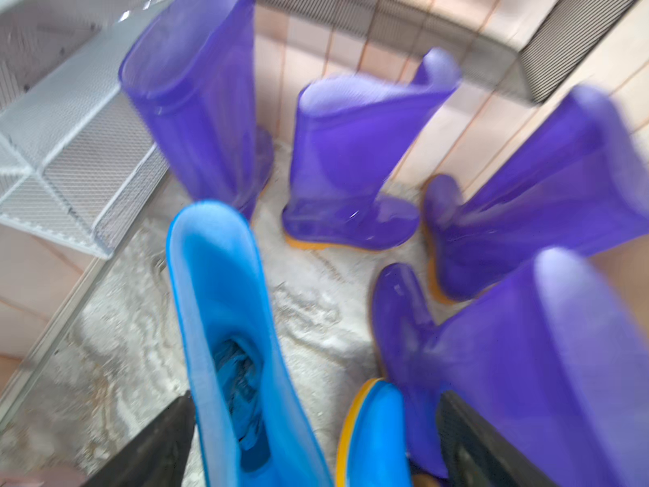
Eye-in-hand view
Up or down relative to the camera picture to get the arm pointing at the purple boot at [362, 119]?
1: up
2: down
1
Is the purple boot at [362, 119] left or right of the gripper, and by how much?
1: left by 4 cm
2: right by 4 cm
2
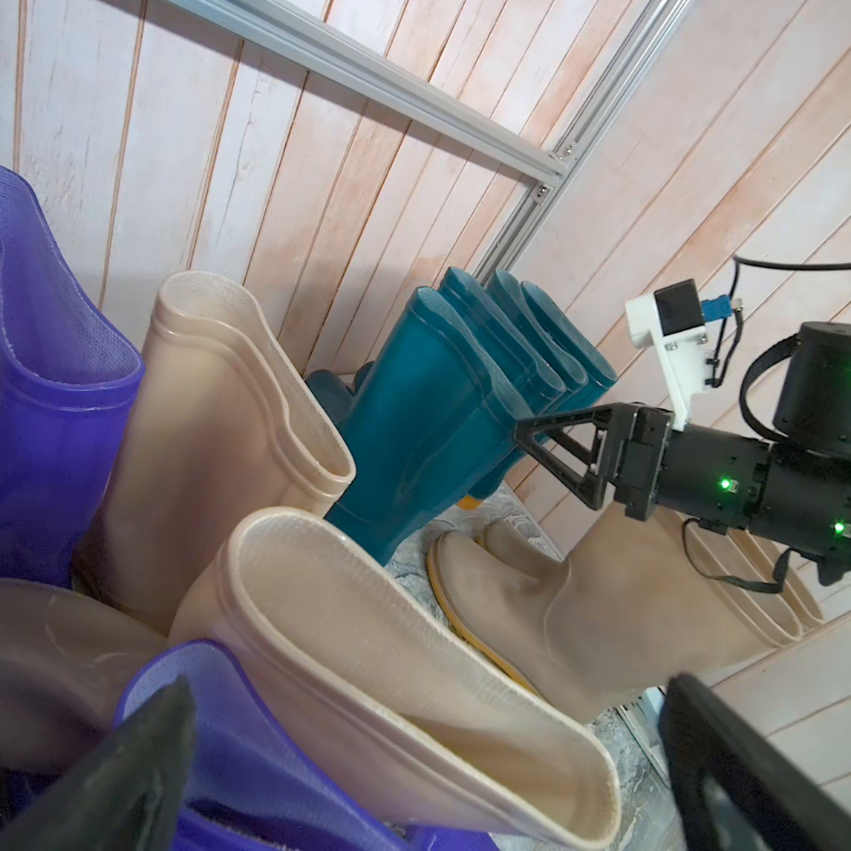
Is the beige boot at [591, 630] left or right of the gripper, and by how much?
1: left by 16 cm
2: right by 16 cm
2
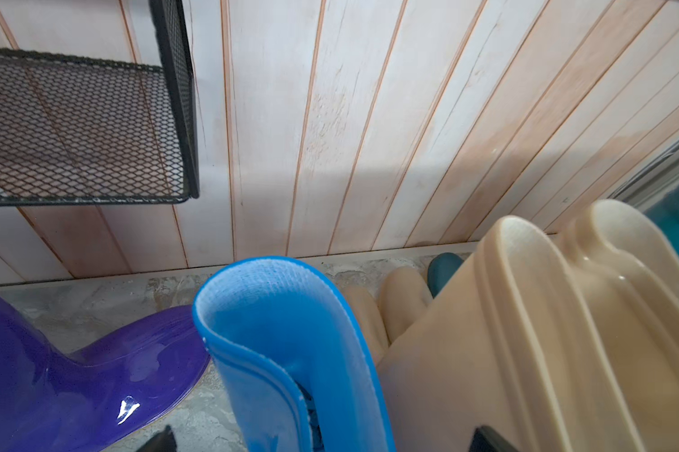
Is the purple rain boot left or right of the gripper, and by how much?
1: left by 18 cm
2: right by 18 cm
1
